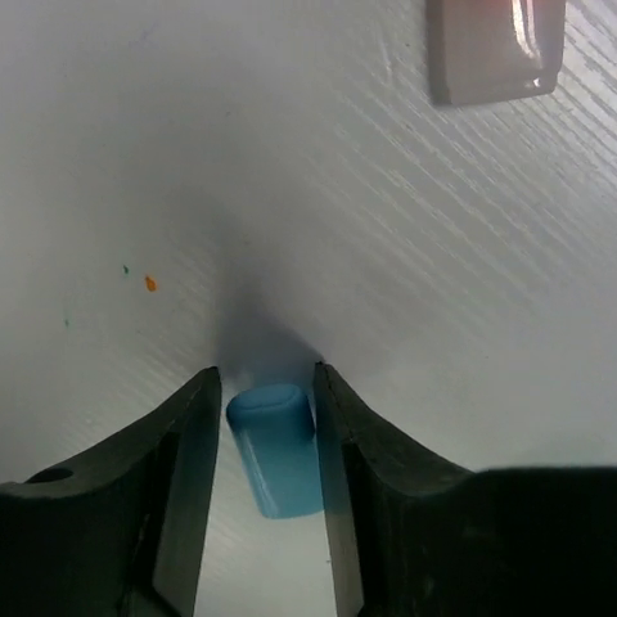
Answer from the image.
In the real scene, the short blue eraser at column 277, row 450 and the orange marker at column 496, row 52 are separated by 0.109 meters, point to point.
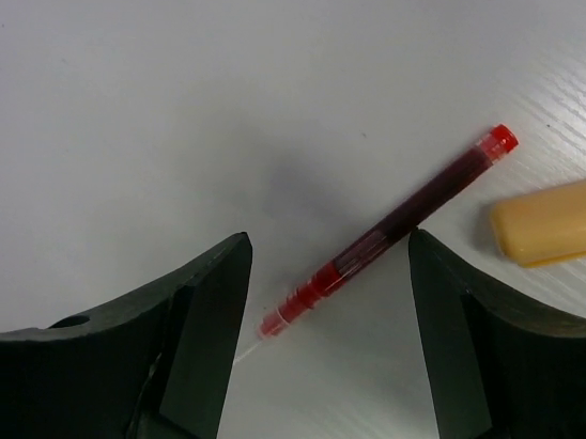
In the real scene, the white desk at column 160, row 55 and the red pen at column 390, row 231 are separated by 0.112 meters, point to point.
